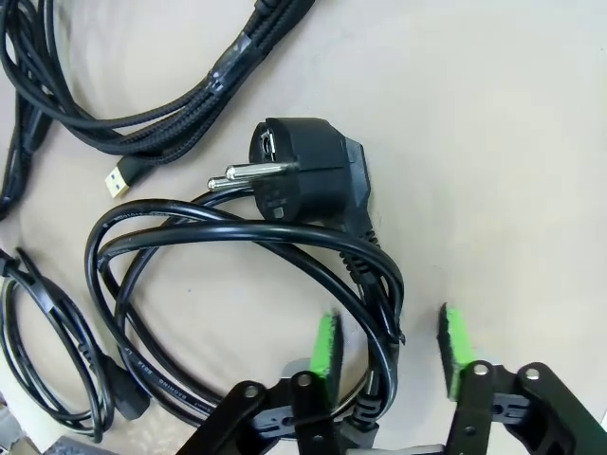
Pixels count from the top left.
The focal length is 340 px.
(1) What's the camera depth reading for the plug at (303, 175)?
Solution: roughly 10.6cm
(2) quick q: the spot at pixel (93, 285) under 20cm from the cam?
Solution: yep
(3) Estimate the camera's range to the spot at pixel (394, 304).
Solution: roughly 13.4cm
(4) Looking at this photo, what's the depth of the spot at pixel (238, 398)?
Solution: roughly 9.1cm
